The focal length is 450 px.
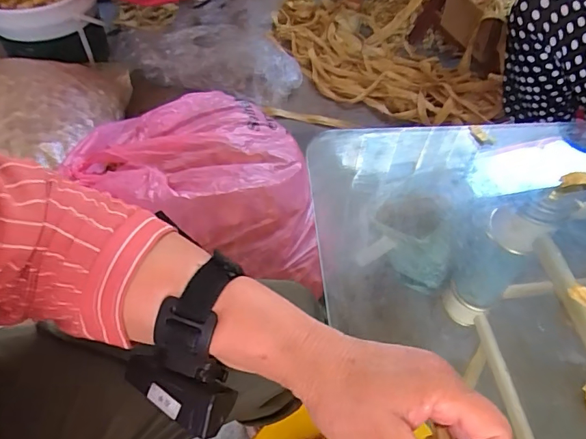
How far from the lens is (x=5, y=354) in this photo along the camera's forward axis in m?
0.362

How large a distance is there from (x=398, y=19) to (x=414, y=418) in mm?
1360

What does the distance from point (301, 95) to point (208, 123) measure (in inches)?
18.29

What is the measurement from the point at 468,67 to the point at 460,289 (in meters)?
0.759

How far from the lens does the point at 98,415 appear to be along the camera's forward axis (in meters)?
0.343

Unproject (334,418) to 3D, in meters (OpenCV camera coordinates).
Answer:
(0.022, 0.103, 0.236)

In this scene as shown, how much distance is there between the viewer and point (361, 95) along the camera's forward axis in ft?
3.939

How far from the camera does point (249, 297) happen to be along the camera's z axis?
26.9 cm

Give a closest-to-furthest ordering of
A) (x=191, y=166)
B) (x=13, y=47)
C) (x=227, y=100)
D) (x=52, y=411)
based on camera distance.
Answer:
(x=52, y=411), (x=191, y=166), (x=227, y=100), (x=13, y=47)

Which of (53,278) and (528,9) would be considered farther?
(528,9)

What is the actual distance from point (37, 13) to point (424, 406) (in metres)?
1.081

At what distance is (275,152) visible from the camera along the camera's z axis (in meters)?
0.819

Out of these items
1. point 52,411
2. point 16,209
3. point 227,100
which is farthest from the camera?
point 227,100

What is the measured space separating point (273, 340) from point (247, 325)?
0.017m

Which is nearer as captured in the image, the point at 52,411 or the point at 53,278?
the point at 53,278

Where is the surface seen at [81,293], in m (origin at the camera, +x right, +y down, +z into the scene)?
(-0.126, 0.044, 0.277)

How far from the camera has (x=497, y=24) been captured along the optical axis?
3.379 feet

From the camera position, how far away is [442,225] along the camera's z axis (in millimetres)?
650

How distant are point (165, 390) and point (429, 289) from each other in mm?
674

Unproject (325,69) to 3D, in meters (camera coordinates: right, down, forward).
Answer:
(0.095, -0.432, 1.282)

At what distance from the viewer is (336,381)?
0.775ft

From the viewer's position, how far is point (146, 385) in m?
0.298

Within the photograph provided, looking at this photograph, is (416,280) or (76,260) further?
(416,280)
